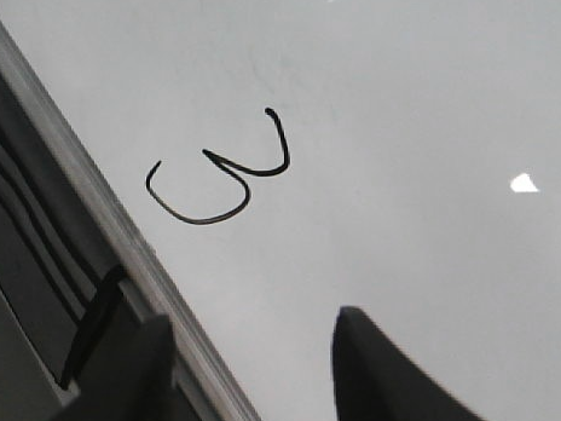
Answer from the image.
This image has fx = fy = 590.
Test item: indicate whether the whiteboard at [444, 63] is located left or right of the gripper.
right
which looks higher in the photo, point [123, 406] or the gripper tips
the gripper tips
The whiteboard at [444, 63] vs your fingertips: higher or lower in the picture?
higher
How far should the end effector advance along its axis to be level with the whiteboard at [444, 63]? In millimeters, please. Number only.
172
